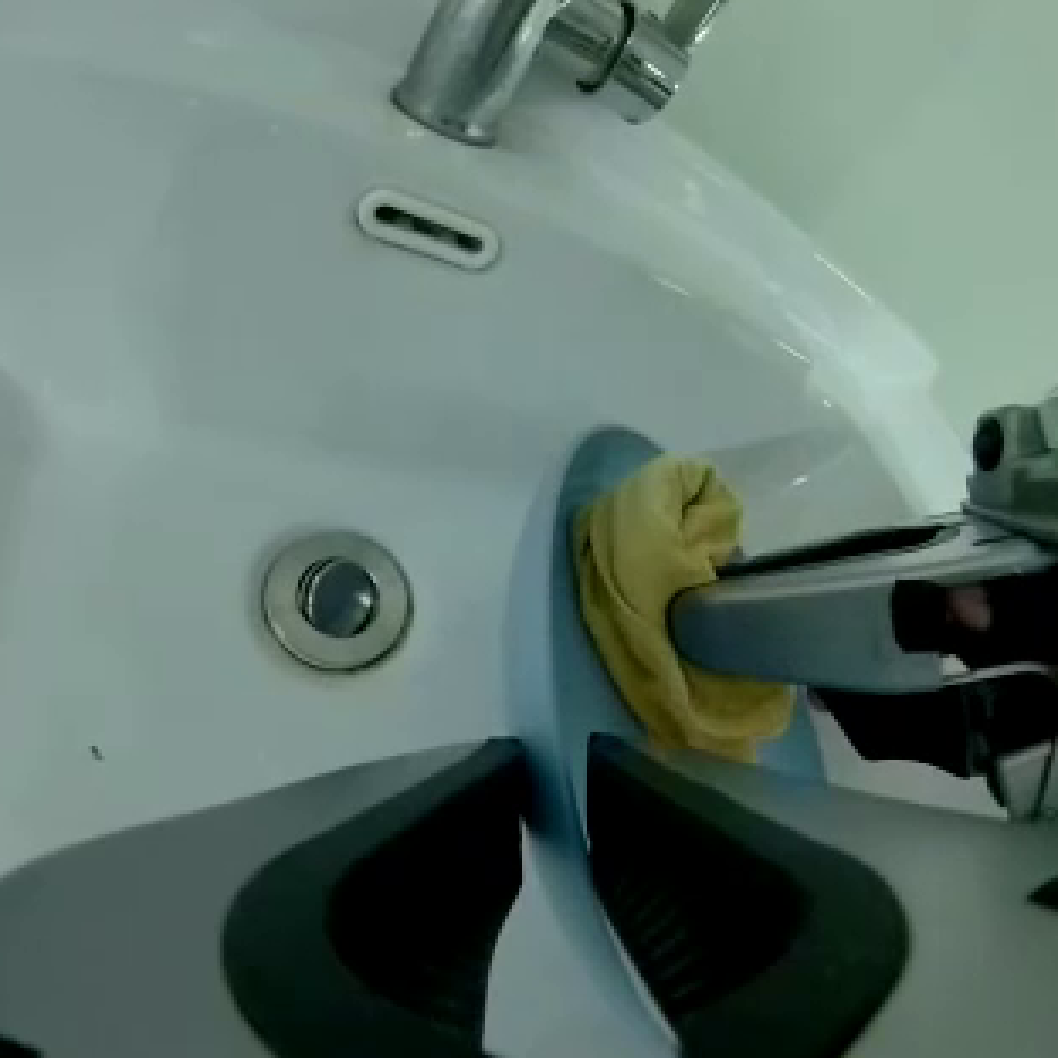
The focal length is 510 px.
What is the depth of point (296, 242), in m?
0.164
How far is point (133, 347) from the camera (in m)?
0.168
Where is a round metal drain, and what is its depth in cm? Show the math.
Position in the image: (330, 595)
Edges: (262, 601), (408, 601)
Size in pixels = 408 - 262 = 146 px
Real size: about 6.2 cm
Depth = focal length * real size / size in pixels = 510 * 6.2 / 146 = 21.7 cm
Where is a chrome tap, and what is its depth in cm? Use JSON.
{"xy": [466, 45], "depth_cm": 15.5}
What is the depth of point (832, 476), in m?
0.314
